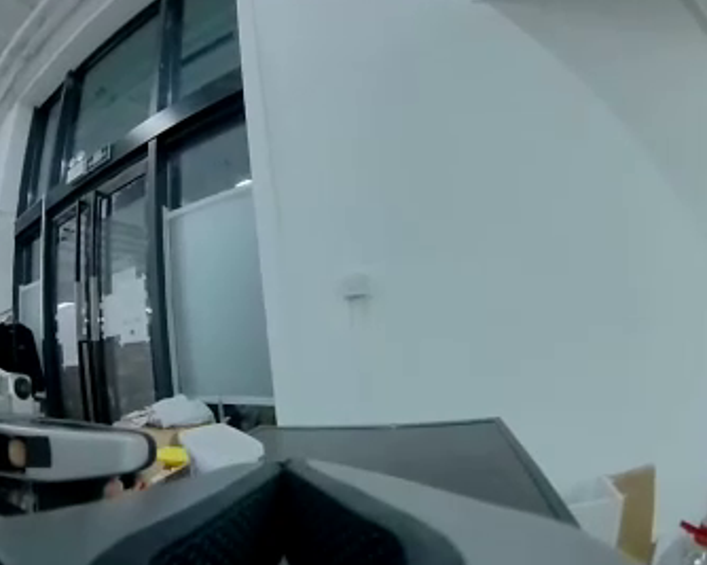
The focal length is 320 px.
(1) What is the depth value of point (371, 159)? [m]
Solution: 1.195m or so.
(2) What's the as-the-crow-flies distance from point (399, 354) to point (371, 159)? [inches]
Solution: About 28.4in apart.
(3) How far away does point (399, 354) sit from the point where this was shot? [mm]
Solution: Approximately 1109mm.
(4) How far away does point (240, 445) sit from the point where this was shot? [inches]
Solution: Approximately 14.3in.
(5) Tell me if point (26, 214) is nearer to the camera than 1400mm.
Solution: No.
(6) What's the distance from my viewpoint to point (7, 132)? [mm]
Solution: Close to 2451mm.
